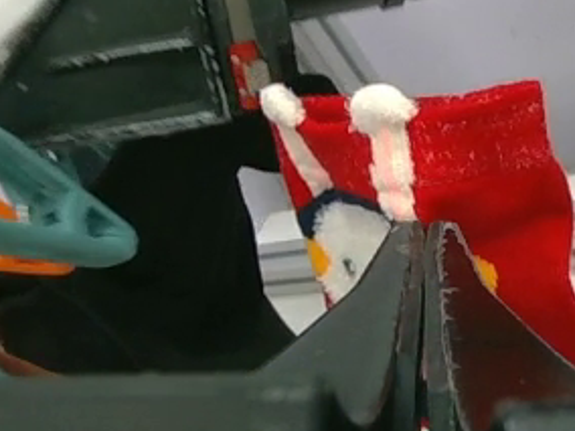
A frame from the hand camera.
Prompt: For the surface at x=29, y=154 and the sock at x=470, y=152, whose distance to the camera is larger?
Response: The surface at x=29, y=154

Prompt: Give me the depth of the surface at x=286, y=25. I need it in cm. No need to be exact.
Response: Roughly 22 cm

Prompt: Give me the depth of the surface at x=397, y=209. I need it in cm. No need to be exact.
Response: Roughly 14 cm

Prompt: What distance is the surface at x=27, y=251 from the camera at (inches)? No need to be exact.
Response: Roughly 8 in

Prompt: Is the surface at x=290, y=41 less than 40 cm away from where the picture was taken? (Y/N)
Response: Y

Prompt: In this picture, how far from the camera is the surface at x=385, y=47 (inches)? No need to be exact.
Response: Roughly 30 in

